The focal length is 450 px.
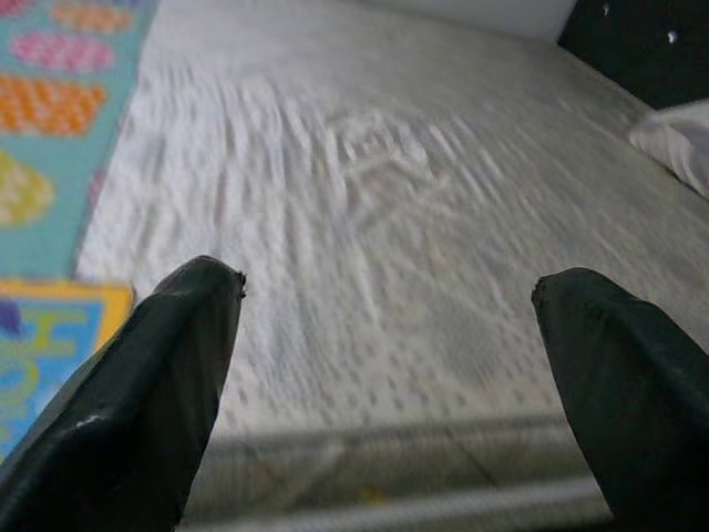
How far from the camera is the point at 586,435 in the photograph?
0.273 feet

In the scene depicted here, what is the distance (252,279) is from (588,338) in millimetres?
341

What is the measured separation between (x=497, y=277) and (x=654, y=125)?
0.703m

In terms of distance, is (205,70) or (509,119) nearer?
(205,70)

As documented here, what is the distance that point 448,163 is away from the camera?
2.168ft

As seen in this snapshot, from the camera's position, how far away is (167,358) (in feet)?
0.208

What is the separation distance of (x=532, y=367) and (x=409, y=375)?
12.0 centimetres

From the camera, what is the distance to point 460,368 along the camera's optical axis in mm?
376

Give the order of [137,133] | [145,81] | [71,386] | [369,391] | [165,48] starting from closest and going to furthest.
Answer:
[71,386]
[369,391]
[137,133]
[145,81]
[165,48]

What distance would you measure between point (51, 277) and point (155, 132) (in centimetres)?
25.5

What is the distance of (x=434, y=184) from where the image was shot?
23.71 inches

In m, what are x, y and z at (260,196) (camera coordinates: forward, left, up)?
(0.491, 0.104, 0.070)

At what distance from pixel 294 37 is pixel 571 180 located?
0.618m

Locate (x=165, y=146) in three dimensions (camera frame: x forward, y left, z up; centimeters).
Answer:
(51.9, 22.0, 13.2)

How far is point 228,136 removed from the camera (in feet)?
1.868

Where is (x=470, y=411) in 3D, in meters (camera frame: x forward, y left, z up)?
(0.347, -0.089, -0.117)

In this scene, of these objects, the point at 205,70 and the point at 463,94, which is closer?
the point at 205,70

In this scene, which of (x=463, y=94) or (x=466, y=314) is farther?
(x=463, y=94)

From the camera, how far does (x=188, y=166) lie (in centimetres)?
50.2

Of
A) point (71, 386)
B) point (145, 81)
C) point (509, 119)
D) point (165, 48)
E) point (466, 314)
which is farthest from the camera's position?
point (509, 119)

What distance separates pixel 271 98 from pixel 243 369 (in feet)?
1.604

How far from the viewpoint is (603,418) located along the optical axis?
0.256 ft

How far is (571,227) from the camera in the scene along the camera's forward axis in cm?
60.7
